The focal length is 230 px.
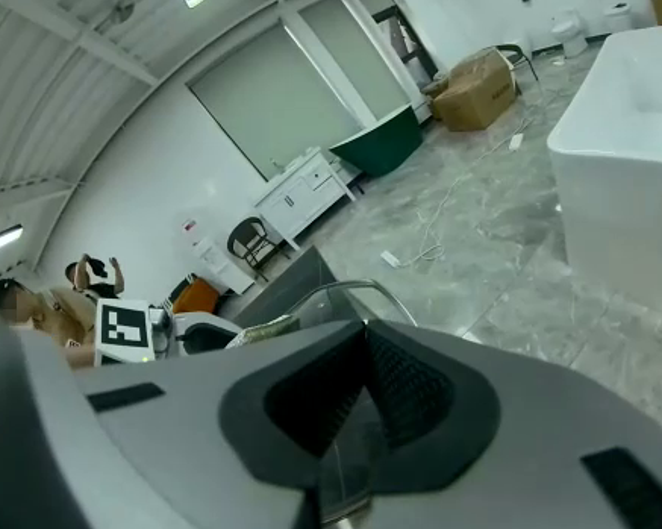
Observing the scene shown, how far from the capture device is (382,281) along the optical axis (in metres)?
1.48

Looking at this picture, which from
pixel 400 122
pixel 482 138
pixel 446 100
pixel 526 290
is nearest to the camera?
pixel 526 290

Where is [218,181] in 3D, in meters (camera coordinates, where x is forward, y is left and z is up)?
(2.814, 1.534, 1.044)

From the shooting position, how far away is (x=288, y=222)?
2.71 m

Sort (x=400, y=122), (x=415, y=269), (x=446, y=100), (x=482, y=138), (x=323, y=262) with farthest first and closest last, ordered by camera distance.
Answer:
1. (x=400, y=122)
2. (x=446, y=100)
3. (x=482, y=138)
4. (x=415, y=269)
5. (x=323, y=262)

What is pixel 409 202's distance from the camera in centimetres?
187.9

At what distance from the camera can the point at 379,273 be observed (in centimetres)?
155.7

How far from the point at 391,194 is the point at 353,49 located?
94.60 inches

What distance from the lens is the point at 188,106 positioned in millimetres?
2329

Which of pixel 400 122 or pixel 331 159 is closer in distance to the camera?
pixel 400 122

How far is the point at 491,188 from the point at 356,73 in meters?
2.70

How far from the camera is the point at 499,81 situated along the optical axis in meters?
1.49

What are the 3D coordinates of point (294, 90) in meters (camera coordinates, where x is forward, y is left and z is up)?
(2.533, 0.581, 2.320)

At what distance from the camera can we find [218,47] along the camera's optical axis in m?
2.03

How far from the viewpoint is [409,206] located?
1.83m

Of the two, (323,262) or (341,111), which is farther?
(341,111)

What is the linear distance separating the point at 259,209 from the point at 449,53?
402.6cm

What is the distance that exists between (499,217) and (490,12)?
4374mm

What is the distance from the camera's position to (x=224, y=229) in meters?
3.07

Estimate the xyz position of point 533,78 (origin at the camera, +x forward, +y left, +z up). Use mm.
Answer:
(1593, -2644, 2316)

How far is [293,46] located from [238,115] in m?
1.26

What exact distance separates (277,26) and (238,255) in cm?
321.1

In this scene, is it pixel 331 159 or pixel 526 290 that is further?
pixel 331 159
